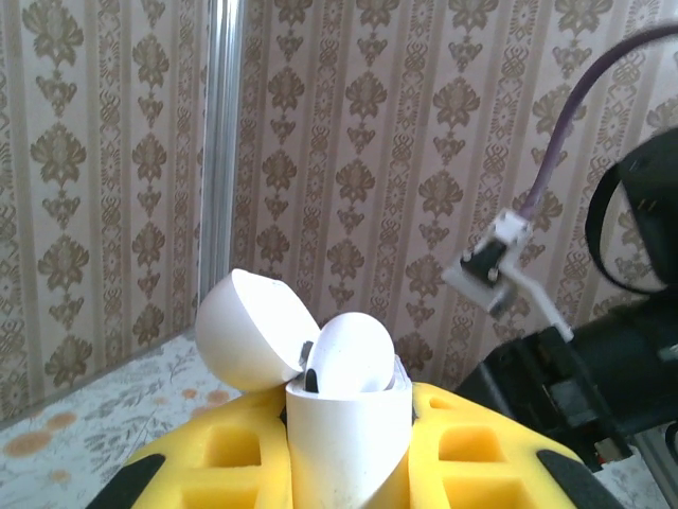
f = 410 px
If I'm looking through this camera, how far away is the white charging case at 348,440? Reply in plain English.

The white charging case at 348,440 lies at roughly 6.0 centimetres from the camera.

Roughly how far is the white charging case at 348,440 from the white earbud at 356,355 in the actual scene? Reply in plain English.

Taking depth into account, the white charging case at 348,440 and the white earbud at 356,355 are 1.4 centimetres apart.

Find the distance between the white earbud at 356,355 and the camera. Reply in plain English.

From the viewpoint of this photo, the white earbud at 356,355 is 6.8 centimetres away.

